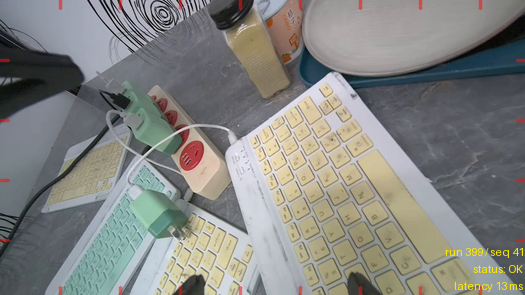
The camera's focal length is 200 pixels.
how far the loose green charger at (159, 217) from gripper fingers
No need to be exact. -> Around 16 centimeters.
